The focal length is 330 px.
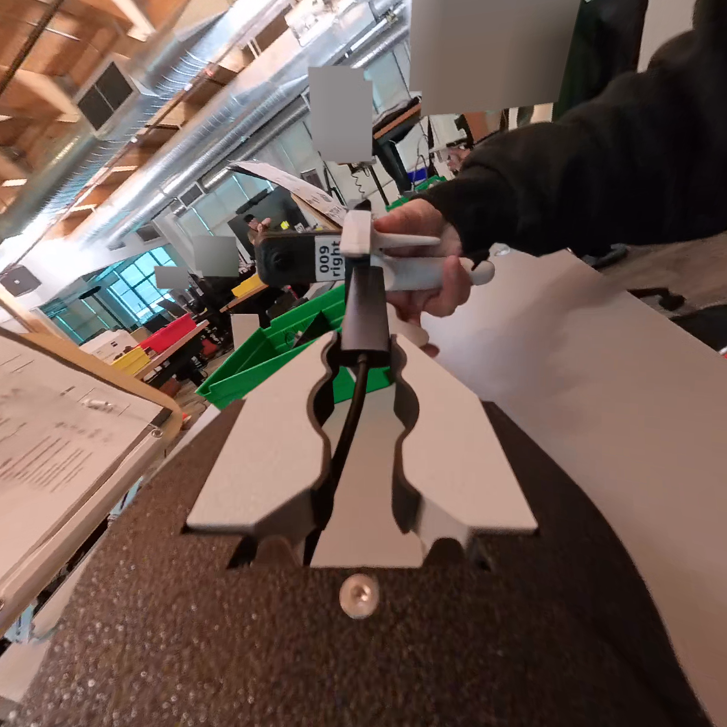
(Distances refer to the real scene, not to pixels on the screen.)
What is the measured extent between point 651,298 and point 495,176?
1510 millimetres

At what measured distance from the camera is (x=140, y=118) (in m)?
3.304

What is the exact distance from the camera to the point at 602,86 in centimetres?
94.7

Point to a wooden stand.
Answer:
[153, 387]

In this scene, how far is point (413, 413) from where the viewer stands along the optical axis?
9.4 centimetres

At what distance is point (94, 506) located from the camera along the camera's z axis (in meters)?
0.314

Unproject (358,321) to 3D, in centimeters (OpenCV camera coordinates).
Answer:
(-0.2, -1.8, 14.2)

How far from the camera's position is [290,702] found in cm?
3.9

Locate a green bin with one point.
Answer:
(268,361)

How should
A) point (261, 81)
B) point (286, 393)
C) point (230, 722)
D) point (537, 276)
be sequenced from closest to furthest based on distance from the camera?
point (230, 722)
point (286, 393)
point (537, 276)
point (261, 81)

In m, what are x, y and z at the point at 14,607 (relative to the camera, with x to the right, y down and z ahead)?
(-0.273, 0.193, 0.252)

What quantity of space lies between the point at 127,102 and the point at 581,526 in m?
4.415

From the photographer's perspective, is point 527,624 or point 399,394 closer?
point 527,624

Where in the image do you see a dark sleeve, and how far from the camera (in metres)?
(606, 149), 0.276 metres

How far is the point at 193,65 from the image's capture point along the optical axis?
122.66 inches

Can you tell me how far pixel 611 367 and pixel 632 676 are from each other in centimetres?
27.8

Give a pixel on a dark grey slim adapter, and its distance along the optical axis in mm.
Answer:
(364, 310), 149 mm

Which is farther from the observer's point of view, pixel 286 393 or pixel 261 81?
pixel 261 81

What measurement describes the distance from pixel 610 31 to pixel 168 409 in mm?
1375

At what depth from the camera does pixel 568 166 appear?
281 mm

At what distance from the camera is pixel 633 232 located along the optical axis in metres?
0.309
